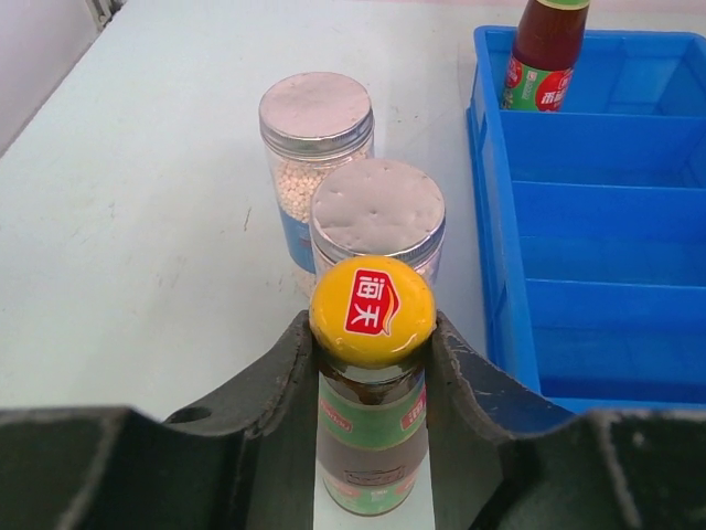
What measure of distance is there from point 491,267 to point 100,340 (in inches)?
10.80

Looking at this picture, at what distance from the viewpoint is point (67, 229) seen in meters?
0.398

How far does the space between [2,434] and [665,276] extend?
40.0cm

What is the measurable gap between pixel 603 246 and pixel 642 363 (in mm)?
97

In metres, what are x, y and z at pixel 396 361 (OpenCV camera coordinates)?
(0.011, 0.024, 0.116)

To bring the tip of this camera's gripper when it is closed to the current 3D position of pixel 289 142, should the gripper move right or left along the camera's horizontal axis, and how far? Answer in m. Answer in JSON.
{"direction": "left", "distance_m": 0.037}

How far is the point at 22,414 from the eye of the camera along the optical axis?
0.036 metres

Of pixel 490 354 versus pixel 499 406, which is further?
pixel 490 354

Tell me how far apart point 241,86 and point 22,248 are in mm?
258

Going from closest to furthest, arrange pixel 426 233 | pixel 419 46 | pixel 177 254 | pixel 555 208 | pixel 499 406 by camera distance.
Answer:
pixel 499 406
pixel 426 233
pixel 555 208
pixel 177 254
pixel 419 46

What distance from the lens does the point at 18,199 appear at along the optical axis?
0.421m

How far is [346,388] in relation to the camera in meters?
0.125

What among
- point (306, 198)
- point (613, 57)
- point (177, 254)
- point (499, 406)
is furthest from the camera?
point (613, 57)

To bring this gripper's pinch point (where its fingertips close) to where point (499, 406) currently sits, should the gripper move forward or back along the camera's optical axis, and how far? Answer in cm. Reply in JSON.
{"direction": "back", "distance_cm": 7.5}

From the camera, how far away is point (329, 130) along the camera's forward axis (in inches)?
9.03

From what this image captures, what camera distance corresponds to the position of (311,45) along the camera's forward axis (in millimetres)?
557

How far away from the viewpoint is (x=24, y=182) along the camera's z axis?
0.434m

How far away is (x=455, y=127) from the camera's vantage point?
1.506ft

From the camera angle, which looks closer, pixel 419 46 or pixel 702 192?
pixel 702 192

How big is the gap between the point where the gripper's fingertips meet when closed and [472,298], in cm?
20.8

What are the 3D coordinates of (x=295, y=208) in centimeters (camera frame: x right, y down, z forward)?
(-3.2, -3.2, 26.8)

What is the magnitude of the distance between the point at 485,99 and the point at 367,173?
0.185 m

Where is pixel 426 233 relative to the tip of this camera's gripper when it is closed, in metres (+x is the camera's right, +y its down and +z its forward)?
(0.022, -0.031, 0.038)

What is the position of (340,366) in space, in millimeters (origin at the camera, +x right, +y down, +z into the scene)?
(-3, 25, 119)

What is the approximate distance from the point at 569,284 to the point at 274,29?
48.5cm

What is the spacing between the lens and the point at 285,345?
0.370ft
